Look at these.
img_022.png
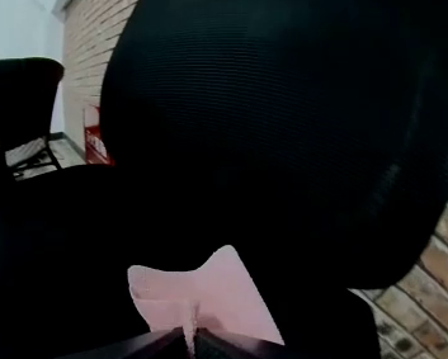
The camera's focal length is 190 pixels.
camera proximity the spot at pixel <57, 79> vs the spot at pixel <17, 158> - the spot at pixel <17, 158>
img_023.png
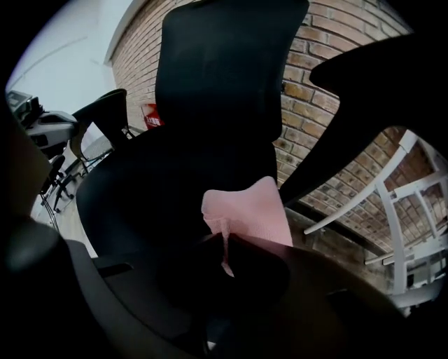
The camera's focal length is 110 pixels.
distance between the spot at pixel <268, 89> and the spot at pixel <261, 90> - 2 centimetres
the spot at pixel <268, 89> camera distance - 21 centimetres
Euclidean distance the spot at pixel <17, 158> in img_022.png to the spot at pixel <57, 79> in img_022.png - 30 centimetres
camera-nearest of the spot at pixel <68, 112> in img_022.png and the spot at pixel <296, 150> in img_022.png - the spot at pixel <296, 150> in img_022.png
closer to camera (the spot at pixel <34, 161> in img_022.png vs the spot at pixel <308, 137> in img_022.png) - the spot at pixel <308, 137> in img_022.png
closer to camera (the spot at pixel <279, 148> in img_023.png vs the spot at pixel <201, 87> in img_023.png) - the spot at pixel <201, 87> in img_023.png
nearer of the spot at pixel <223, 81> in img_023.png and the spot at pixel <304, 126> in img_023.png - the spot at pixel <223, 81> in img_023.png
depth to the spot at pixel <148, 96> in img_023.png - 73 centimetres
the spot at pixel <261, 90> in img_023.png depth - 22 centimetres
